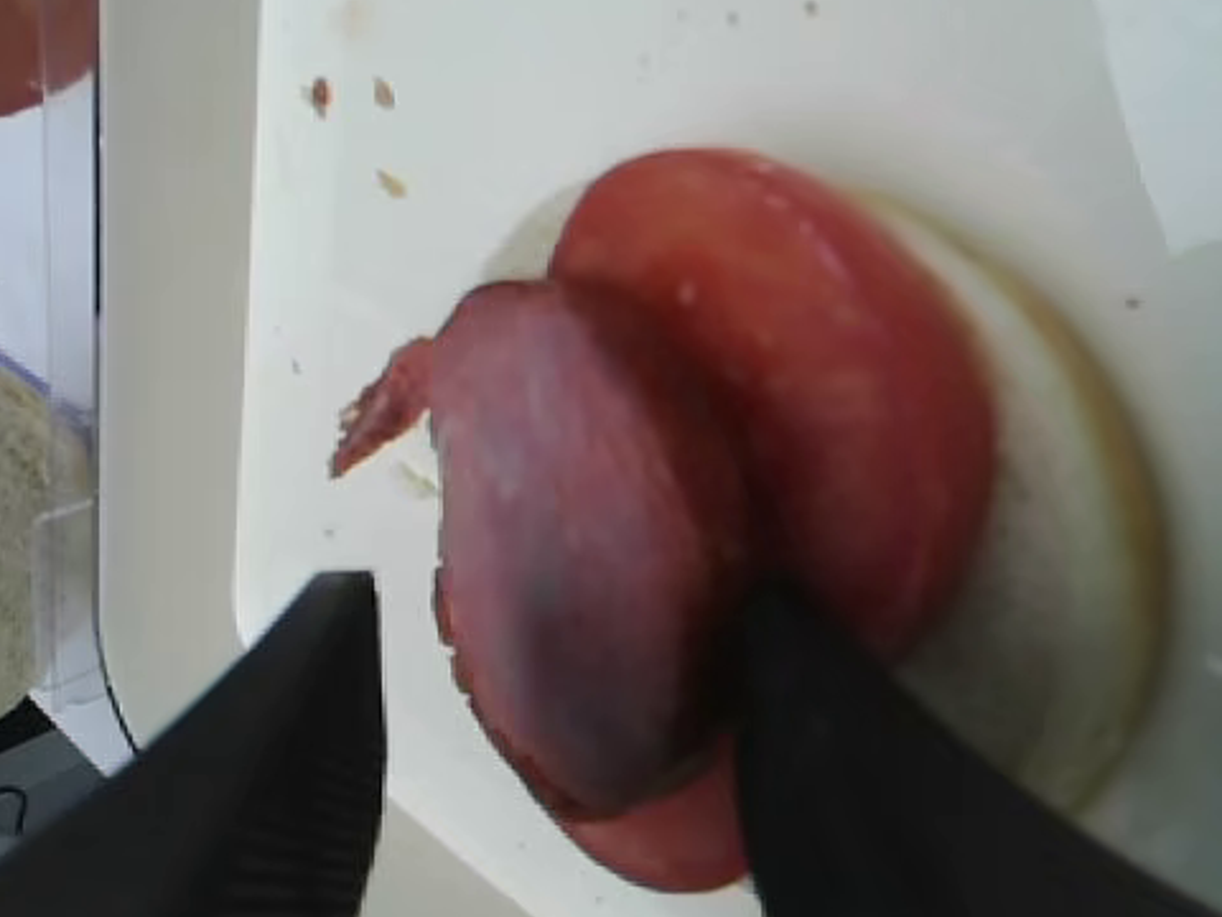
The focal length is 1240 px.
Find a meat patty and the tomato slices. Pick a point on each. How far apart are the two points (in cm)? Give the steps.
Meat patty: at (571, 548), depth ≈ 11.9 cm
Tomato slices: at (849, 396), depth ≈ 11.9 cm
Offset in the image plane ≈ 3.0 cm
Depth offset = 11.9 - 11.9 = 0.0 cm
Distance = sqrt(offset in the image plane^2 + depth offset^2) = sqrt(3.0^2 + 0.0^2) = 3.0 cm
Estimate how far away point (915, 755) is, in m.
0.08
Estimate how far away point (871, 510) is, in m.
0.12
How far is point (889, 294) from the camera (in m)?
0.12
